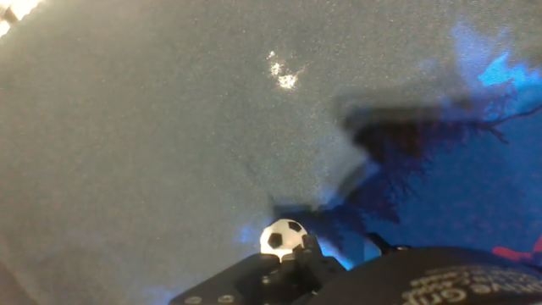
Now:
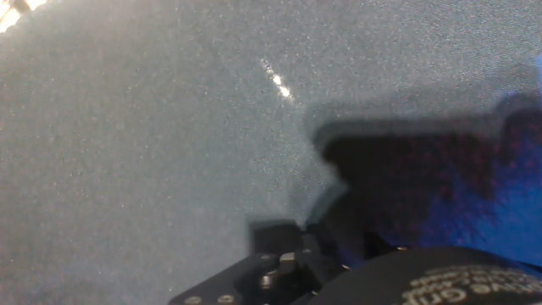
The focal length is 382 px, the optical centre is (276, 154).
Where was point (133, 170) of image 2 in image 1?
[112, 152]
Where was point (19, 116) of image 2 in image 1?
[16, 111]
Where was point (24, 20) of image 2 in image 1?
[13, 30]
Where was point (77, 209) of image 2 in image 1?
[68, 187]
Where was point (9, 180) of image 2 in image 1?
[11, 165]
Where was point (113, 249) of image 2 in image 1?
[101, 219]
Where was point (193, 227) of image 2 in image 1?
[166, 198]
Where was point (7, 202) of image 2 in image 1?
[11, 184]
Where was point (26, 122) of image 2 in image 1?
[22, 115]
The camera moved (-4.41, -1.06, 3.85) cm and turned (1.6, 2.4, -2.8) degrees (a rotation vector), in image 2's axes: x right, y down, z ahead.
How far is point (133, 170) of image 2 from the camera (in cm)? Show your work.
In image 1: (112, 152)
Lens distortion: small
Without the rotation = (112, 152) rotated by (-1.6, -2.4, 2.8) degrees = (93, 154)
Shift in x = 93 - 133 = -40 px
Pixels from centre = 93 - 276 = -183 px
Depth = (focal length * move right - pixels from centre * move ahead) / shift = (382 * (-4.41) - (-183) * 3.85) / (-40) = (-1684.62 - (-704.55)) / (-40) = -980.07 / (-40) = 24.5 cm
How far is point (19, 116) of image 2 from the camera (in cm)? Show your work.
In image 1: (16, 111)
Lens distortion: small
Without the rotation = (16, 111) rotated by (-1.6, -2.4, 2.8) degrees = (-5, 107)
Shift in x = -5 - 19 = -24 px
Pixels from centre = -5 - 276 = -281 px
Depth = (focal length * move right - pixels from centre * move ahead) / shift = (382 * (-4.41) - (-281) * 3.85) / (-24) = (-1684.62 - (-1081.85)) / (-24) = -602.77 / (-24) = 25.1 cm
